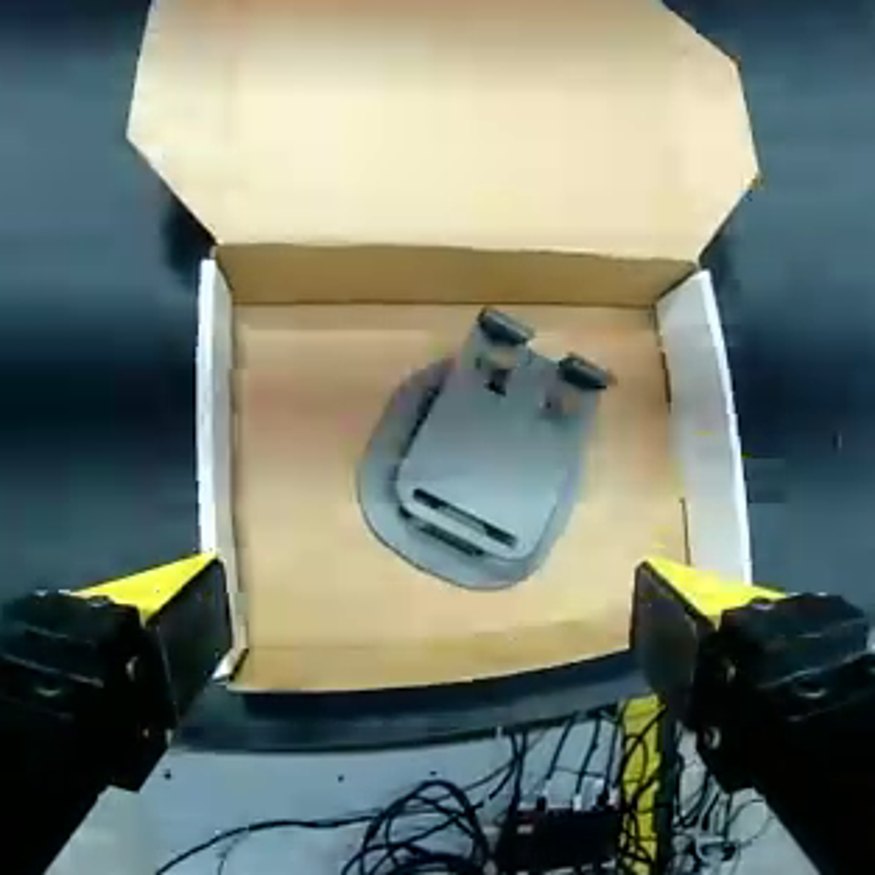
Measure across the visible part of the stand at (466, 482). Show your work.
True span ≈ 9.2 cm
Edges: (418, 569), (538, 354)
Span in pixels = sqrt((538 - 418)^2 + (569 - 354)^2) = 246 px
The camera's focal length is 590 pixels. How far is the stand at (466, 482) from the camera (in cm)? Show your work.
Depth = focal length * true span / span in pixels = 590 * 9.2 / 246 = 22.1 cm
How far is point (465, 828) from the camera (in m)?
0.722
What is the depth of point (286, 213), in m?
0.194
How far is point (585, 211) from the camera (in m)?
0.216
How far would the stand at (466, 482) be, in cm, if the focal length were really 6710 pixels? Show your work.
Depth = focal length * true span / span in pixels = 6710 * 9.2 / 246 = 250.9 cm
